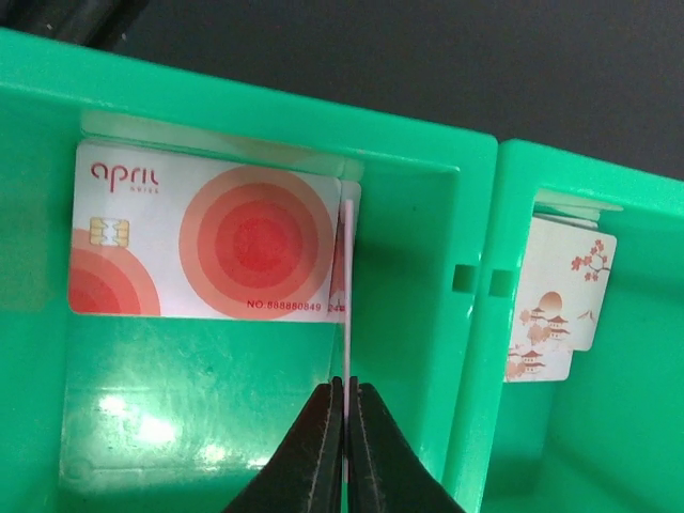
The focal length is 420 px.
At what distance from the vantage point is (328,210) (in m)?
0.149

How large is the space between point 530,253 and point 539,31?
0.336 feet

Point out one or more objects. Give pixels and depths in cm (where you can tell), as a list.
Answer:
- patterned card (556, 310): 18.1 cm
- thin pale card (346, 299)

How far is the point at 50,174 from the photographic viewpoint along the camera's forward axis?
0.116 m

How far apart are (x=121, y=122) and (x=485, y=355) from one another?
0.322 feet

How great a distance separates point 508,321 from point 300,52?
0.406 ft

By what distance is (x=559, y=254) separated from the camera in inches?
6.93

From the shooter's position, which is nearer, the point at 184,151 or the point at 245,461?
the point at 184,151

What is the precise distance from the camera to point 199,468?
6.48 inches

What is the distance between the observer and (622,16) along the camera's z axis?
0.200 m

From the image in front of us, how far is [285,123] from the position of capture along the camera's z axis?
84 mm

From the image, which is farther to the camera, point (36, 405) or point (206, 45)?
point (206, 45)

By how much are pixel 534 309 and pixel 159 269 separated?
5.81 inches

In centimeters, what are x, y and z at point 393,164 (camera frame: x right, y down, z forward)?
(1.1, -2.1, 9.5)

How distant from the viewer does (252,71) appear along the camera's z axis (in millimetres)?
156

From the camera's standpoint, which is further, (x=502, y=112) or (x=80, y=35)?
(x=502, y=112)

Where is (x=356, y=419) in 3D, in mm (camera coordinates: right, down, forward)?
(2, 28, 73)

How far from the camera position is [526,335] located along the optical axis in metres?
0.178
